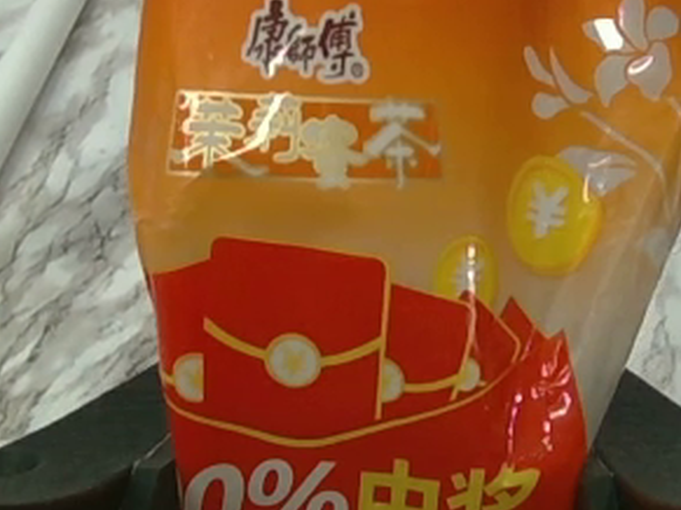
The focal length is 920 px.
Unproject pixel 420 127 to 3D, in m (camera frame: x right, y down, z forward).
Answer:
(0.006, -0.010, 0.072)

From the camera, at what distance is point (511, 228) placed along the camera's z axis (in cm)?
7.4

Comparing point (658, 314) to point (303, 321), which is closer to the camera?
point (303, 321)

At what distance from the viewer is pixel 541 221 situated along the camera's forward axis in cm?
7.6

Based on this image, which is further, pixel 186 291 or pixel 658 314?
pixel 658 314

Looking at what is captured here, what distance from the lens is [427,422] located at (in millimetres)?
74

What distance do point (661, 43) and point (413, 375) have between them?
0.127 ft

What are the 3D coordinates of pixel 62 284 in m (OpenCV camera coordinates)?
(-0.121, 0.012, 0.422)

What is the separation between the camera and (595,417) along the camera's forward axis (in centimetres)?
7.6

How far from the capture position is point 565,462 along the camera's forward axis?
0.08 m

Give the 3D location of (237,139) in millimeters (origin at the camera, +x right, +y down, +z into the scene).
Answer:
(-8, -9, 71)

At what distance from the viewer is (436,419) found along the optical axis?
2.90 inches

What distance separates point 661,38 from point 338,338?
41mm

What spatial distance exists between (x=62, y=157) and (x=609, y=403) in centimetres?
43.2

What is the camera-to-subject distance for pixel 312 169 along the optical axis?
0.07 m

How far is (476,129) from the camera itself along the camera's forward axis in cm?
7.3

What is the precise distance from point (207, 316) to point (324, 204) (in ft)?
0.04

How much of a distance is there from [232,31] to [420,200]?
0.02 metres

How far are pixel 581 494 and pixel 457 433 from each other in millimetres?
13

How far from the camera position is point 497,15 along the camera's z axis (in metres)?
0.08
